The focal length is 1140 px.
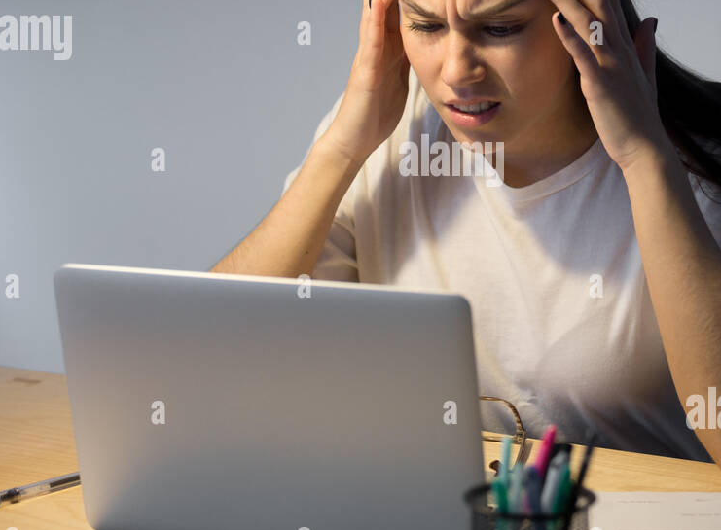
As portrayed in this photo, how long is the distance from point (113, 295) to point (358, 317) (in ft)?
0.73

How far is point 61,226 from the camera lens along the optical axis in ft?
9.17

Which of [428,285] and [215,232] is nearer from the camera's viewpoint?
[428,285]

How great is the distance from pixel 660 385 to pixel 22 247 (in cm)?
183

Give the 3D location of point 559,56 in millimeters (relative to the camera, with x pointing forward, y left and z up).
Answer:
(1444, -257, 269)

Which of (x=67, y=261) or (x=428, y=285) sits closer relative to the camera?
(x=428, y=285)

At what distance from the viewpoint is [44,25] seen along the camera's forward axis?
2720 millimetres

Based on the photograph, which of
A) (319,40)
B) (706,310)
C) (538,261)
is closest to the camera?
(706,310)

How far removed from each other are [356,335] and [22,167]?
2.04 meters

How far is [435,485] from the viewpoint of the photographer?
0.96 meters

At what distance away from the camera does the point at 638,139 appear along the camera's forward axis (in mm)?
1346

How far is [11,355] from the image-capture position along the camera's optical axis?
2.91 metres

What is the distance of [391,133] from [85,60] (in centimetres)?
122

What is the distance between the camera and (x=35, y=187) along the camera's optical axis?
280cm

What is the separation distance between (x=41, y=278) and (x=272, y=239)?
1417 mm

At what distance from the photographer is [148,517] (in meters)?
1.07

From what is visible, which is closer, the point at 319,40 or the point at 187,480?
the point at 187,480

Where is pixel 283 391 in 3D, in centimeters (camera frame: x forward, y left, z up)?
(98, 6, -11)

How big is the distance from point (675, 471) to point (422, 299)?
49 cm

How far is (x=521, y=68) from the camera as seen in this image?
55.6 inches

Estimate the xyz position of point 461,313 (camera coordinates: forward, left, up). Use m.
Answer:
(0.91, -0.08, -0.04)

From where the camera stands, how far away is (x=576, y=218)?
1.56 metres

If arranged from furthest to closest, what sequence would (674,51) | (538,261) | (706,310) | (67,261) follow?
(67,261)
(674,51)
(538,261)
(706,310)
